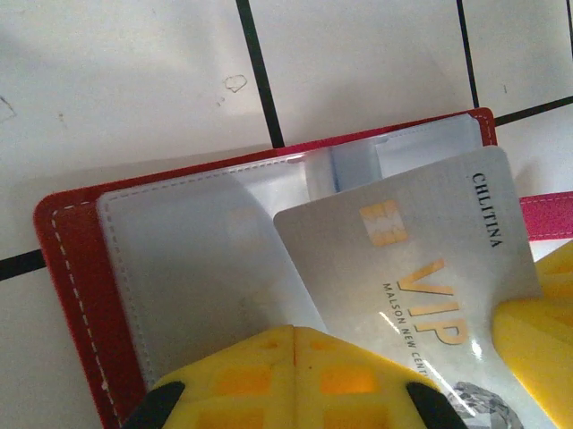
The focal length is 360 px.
In camera coordinates, the small red leather-look card holder at [70, 268] has a depth of 7.2 centimeters.
Of the two, the spot at pixel [430, 410] and the silver plastic VIP card at [420, 258], the one nearest the camera is the spot at pixel [430, 410].
The white gridded tabletop at [134, 89] has a depth from the camera of 8.2 centimeters.
The depth of the spot at pixel [252, 71] is 9.7 centimeters.
Relative to the camera, the spot at pixel [418, 209] sits at a depth of 7.9 centimeters.
